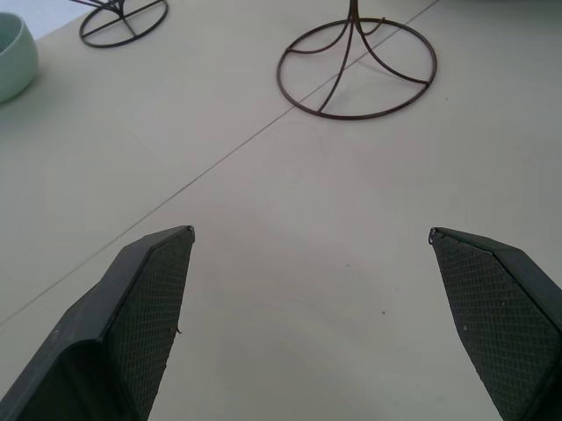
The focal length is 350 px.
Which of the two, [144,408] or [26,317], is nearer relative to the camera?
[144,408]

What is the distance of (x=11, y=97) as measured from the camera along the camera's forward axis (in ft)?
1.344

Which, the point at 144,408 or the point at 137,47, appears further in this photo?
the point at 137,47

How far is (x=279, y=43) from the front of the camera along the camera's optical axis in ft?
1.242

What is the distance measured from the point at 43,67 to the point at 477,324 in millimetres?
554

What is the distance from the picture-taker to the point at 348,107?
1.024 feet

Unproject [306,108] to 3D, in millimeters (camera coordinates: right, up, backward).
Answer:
(22, 96, -317)

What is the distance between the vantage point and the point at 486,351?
0.247 ft

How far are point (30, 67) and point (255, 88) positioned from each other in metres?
0.287

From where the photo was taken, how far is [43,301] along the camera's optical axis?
0.860 feet

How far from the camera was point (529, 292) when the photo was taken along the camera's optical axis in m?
0.063

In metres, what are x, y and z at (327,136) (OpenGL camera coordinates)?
(0.039, 0.066, -0.299)

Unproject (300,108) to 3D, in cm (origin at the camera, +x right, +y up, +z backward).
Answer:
(1.7, 9.6, -31.9)

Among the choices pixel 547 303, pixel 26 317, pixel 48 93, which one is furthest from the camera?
pixel 48 93

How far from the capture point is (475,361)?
0.079m

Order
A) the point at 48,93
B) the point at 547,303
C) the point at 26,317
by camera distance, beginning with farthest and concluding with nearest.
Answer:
the point at 48,93 > the point at 26,317 > the point at 547,303

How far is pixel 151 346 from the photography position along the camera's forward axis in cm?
7.0

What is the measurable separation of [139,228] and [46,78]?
29.6cm

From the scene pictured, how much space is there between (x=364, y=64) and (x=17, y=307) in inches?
14.47

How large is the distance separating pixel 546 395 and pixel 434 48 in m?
0.346

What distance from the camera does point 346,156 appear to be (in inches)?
11.16

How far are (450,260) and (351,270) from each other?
134mm

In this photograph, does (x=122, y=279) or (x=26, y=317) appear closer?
(x=122, y=279)
